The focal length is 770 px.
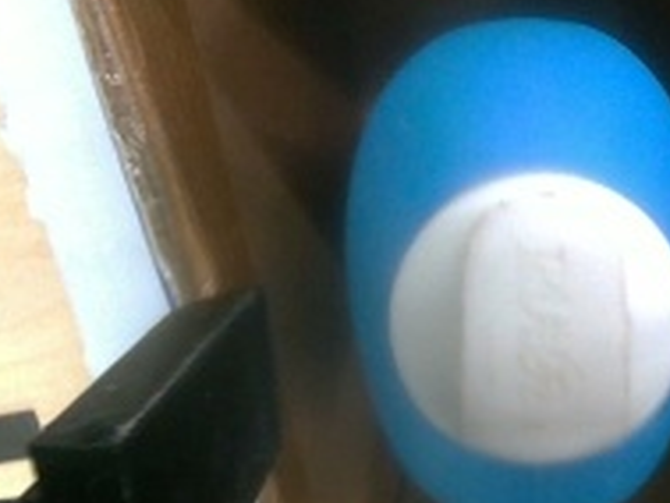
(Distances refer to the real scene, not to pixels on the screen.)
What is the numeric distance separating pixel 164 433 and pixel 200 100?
0.242 ft

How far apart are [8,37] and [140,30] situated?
20.5 centimetres

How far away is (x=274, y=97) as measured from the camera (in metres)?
0.177

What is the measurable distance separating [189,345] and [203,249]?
2.9 cm

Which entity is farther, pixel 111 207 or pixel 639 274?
pixel 111 207

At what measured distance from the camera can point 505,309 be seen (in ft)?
0.342

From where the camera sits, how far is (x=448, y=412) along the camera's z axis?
4.37 inches

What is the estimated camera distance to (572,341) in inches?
4.05

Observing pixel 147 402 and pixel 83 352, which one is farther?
pixel 83 352

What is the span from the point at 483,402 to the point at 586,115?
0.044 meters

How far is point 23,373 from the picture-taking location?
1.135ft

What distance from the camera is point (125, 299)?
1.036 ft

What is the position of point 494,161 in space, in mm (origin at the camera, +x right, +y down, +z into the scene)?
(22, -12, 103)

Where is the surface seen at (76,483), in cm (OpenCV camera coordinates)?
(-2.2, 2.0, 7.0)

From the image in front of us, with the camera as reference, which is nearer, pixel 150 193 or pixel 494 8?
pixel 150 193

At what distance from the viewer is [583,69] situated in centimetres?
11.3

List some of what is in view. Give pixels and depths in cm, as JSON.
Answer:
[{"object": "blue bottle", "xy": [529, 331], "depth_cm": 10.4}]

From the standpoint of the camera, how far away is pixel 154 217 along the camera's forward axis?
0.120m
